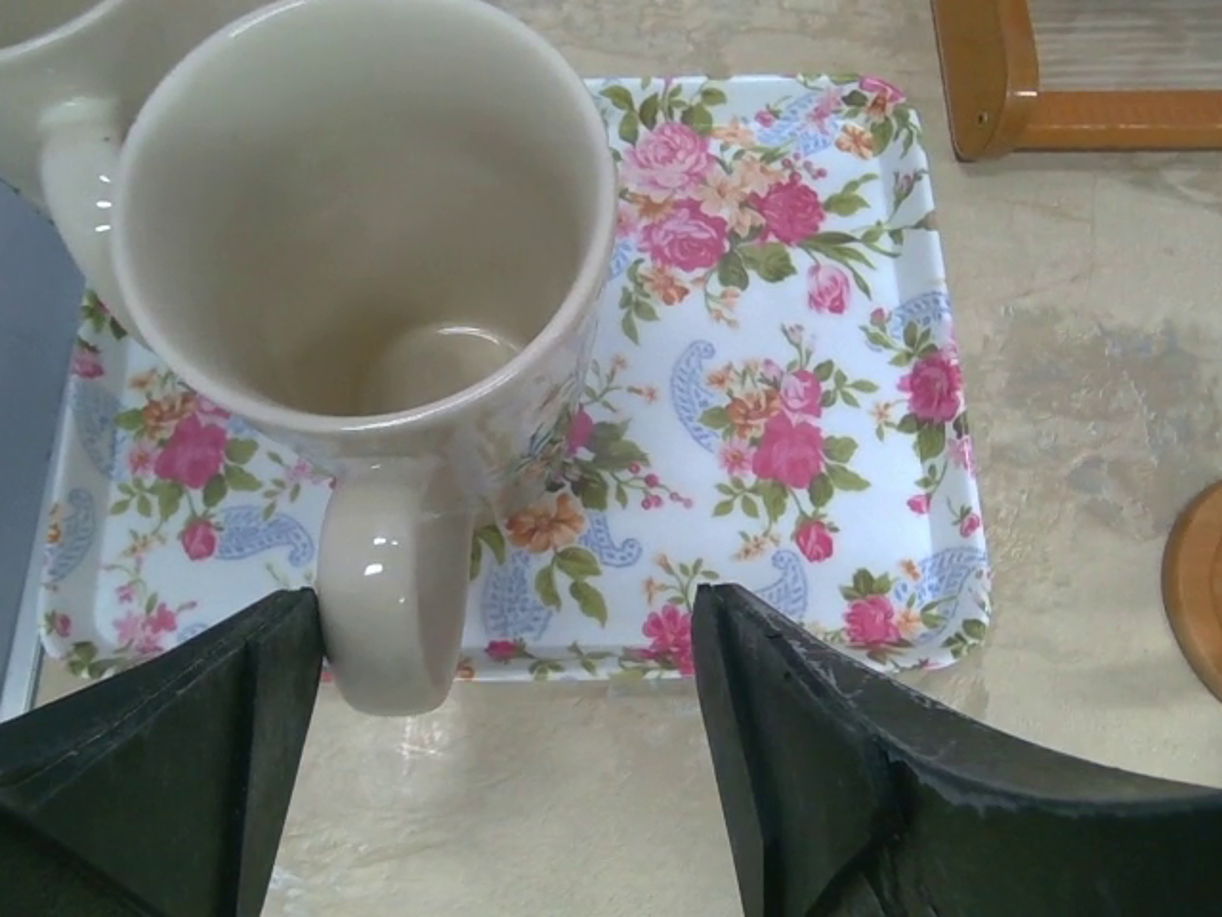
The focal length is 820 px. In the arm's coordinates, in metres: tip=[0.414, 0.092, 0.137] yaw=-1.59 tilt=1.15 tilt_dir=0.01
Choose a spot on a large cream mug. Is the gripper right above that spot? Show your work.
Large cream mug: at (346, 253)
Where the gripper would land: (540, 658)
Error right in the picture ≈ -0.047 m
Error up in the picture ≈ 0.094 m
Picture right, in the arm's axes = (cos(yaw), sin(yaw)) = (cos(-1.59), sin(-1.59)) = (-0.019, -1.000)
Picture up, in the arm's axes = (-sin(yaw), cos(yaw)) = (1.000, -0.019)
Move = error right × picture right + error up × picture up = -0.047 × (-0.019, -1.000) + 0.094 × (1.000, -0.019) = (0.095, 0.045) m
New position = tip + move = (0.414, 0.092) + (0.095, 0.045) = (0.509, 0.137) m
Length of the move = √(0.095² + 0.045²) = 0.105 m
Lined up (within 0.02 m)? 0.105 ≥ 0.02, so no
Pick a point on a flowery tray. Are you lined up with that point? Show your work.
Flowery tray: at (768, 469)
Where the gripper would land: (540, 658)
Error right in the picture ≈ 0.076 m
Error up in the picture ≈ 0.062 m
Picture right, in the arm's axes = (cos(yaw), sin(yaw)) = (cos(-1.59), sin(-1.59)) = (-0.019, -1.000)
Picture up, in the arm's axes = (-sin(yaw), cos(yaw)) = (1.000, -0.019)
Move = error right × picture right + error up × picture up = 0.076 × (-0.019, -1.000) + 0.062 × (1.000, -0.019) = (0.061, -0.077) m
New position = tip + move = (0.414, 0.092) + (0.061, -0.077) = (0.475, 0.015) m
Length of the move = √(0.061² + (-0.077)²) = 0.098 m
Lined up (within 0.02 m)? 0.098 ≥ 0.02, so no
